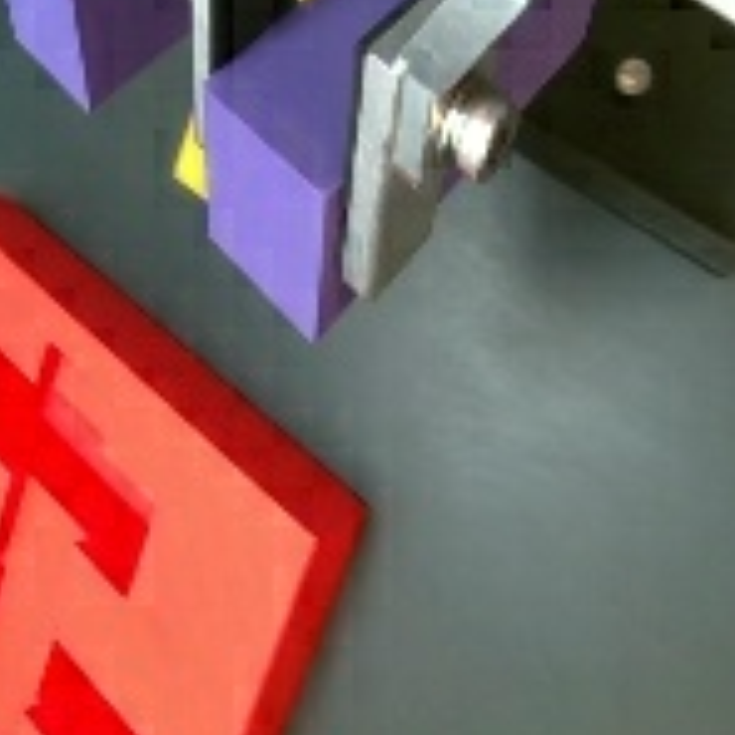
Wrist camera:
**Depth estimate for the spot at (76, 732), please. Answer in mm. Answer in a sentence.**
The depth is 342 mm.

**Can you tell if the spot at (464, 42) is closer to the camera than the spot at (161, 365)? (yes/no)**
yes

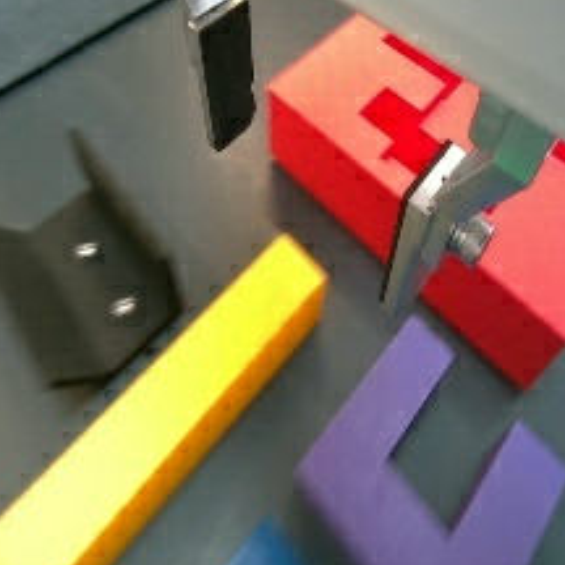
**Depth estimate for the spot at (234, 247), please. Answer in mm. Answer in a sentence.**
The depth is 307 mm.

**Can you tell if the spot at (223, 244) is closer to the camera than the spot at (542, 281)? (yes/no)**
no

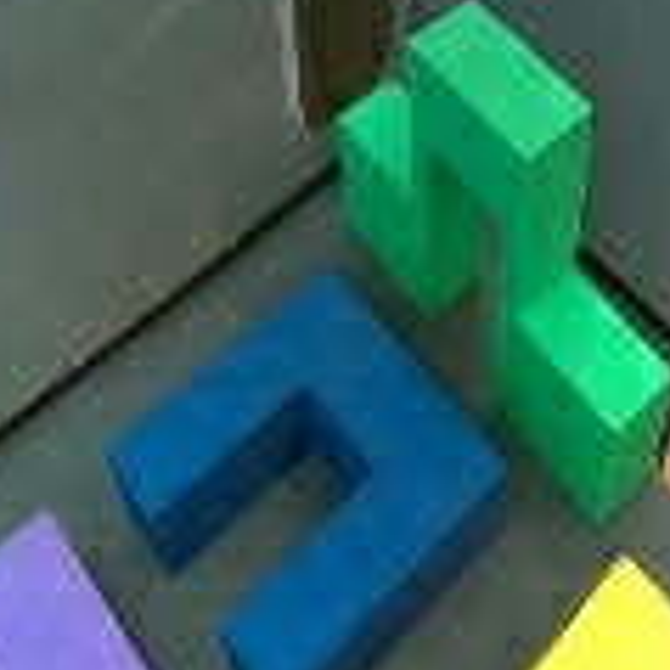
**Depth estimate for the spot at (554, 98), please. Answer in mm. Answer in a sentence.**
The depth is 284 mm.

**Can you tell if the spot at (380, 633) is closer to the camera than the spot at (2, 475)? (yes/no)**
yes

